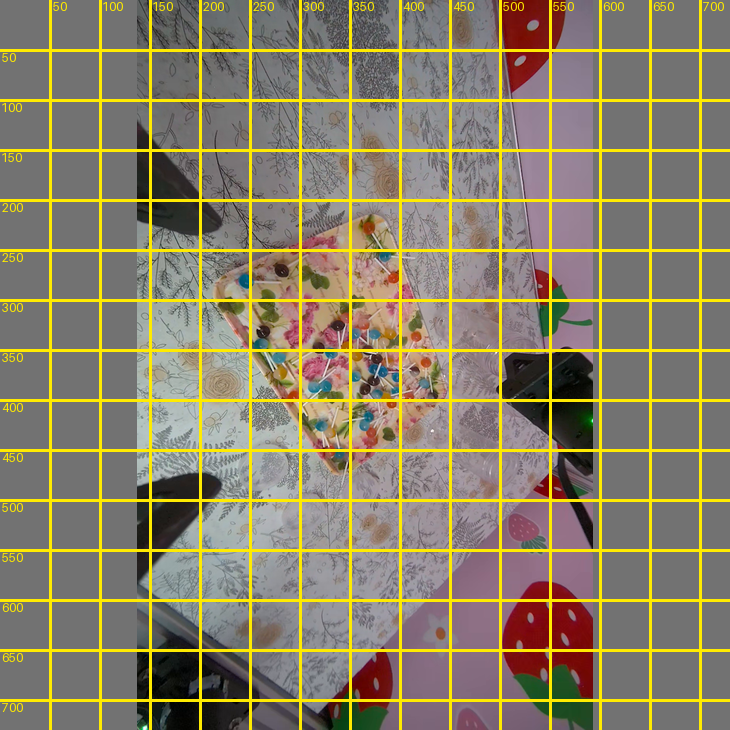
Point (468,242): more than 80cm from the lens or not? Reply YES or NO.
NO.
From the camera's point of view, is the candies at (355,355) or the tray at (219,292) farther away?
My answer is the candies.
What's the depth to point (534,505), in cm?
Roughly 64.3cm.
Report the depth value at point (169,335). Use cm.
I'd say 25.3cm.
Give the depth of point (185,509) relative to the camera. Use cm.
Estimated at 7.4cm.
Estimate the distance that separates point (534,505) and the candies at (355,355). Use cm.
That's roughly 64.9cm.
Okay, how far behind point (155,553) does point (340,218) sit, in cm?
by 24.0cm
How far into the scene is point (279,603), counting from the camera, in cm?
I'd estimate 36.6cm.
